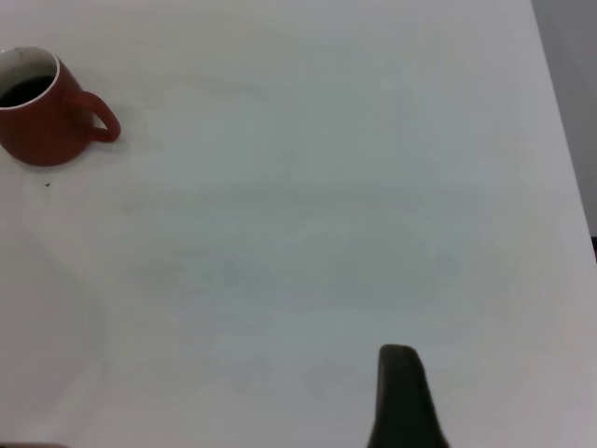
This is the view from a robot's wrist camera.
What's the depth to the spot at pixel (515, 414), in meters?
about 0.457 meters
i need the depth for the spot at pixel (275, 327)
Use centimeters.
about 49.4 centimeters
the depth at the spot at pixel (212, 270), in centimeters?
about 52.1 centimeters
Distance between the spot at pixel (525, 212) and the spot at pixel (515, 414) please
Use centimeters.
about 19.6 centimeters
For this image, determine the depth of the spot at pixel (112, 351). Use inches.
about 19.0 inches
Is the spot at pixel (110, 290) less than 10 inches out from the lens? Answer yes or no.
no
